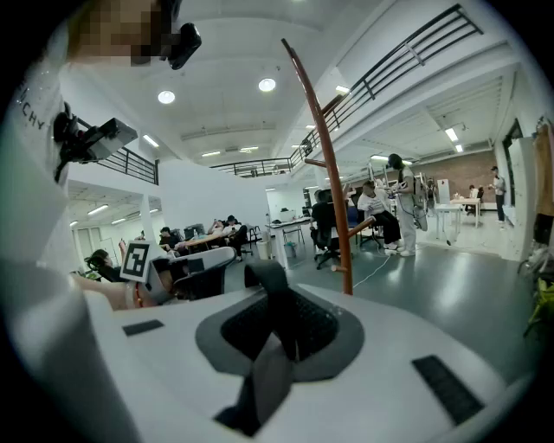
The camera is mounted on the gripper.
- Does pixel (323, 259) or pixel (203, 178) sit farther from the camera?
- pixel (203, 178)
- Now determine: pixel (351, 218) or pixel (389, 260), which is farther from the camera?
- pixel (351, 218)
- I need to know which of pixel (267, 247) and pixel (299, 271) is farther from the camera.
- pixel (267, 247)
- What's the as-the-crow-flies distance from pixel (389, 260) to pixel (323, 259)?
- 1.07 meters
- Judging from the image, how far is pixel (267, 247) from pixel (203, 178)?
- 3.53 meters
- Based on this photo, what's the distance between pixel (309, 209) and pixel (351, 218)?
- 1.02 meters
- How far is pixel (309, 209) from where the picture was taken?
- 2.74 meters
